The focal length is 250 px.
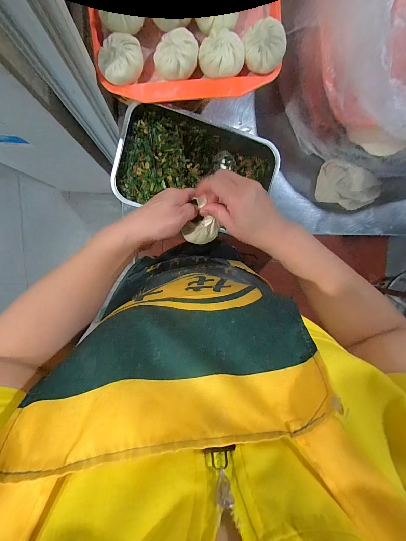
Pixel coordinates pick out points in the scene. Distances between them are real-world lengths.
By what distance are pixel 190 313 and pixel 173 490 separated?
127mm

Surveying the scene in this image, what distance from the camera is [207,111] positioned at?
1.731ft

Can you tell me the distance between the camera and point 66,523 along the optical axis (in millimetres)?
121

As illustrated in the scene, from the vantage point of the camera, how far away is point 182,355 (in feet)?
0.66

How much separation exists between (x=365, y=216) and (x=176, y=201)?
537 mm

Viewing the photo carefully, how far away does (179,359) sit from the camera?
19.9 centimetres

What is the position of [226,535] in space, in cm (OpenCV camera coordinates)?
(1.2, 13.3, 12.4)

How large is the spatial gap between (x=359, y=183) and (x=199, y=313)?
21.05 inches

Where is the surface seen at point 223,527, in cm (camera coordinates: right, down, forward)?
(1.1, 13.1, 12.6)

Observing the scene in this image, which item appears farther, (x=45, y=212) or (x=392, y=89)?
(x=45, y=212)

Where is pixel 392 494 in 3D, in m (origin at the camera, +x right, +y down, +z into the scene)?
(0.095, 0.112, 0.125)

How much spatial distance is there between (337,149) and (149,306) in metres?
0.53

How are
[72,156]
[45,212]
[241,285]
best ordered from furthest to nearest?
[45,212], [72,156], [241,285]

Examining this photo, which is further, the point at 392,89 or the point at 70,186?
the point at 70,186

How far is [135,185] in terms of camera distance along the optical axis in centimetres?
43.1

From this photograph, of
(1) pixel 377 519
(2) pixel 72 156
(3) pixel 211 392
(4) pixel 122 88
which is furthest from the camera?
(2) pixel 72 156

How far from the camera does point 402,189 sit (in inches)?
23.52

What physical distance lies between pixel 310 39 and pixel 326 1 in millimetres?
49

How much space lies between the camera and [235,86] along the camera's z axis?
404mm

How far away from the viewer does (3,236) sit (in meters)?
1.37

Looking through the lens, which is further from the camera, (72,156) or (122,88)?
(72,156)

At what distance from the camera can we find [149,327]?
0.21m

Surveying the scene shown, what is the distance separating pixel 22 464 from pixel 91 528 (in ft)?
0.17
